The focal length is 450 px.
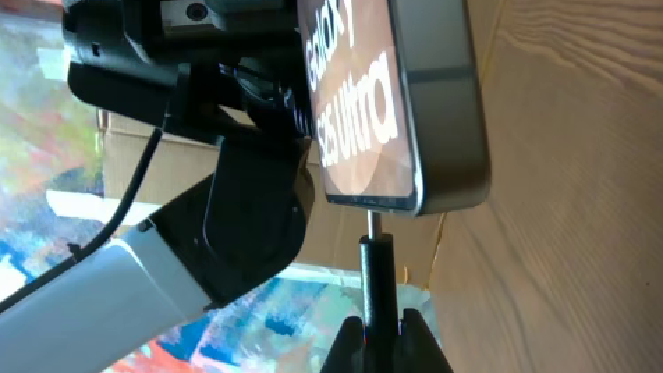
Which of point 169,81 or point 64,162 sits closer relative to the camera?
point 169,81

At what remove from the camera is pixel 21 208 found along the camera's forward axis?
83.9 centimetres

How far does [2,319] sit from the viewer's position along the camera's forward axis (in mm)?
238

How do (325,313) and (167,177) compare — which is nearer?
(167,177)

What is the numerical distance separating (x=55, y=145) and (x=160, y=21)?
2.497 feet

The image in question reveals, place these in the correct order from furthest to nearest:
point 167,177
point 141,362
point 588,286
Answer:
1. point 141,362
2. point 167,177
3. point 588,286

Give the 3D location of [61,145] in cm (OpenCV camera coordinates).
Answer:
(-44.3, -6.8, 78.3)

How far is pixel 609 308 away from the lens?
28.7cm

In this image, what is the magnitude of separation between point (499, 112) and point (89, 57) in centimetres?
49.6

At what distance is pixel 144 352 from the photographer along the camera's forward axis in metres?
0.96

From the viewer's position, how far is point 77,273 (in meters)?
0.23

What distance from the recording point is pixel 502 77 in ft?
1.92

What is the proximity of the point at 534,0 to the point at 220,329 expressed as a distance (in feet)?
2.61

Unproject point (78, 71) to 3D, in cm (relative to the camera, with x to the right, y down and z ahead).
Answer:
(-11.2, -5.1, 21.0)

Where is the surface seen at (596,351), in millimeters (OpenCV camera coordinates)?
(182, 113, 294)

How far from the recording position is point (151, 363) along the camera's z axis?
3.190 ft

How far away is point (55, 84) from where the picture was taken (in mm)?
742

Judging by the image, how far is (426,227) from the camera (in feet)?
2.59

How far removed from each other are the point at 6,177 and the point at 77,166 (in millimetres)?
129

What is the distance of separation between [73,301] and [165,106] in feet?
0.35

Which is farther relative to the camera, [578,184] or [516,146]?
[516,146]

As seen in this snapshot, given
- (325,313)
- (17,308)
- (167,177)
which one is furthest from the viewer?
(325,313)

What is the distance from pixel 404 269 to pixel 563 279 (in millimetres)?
482
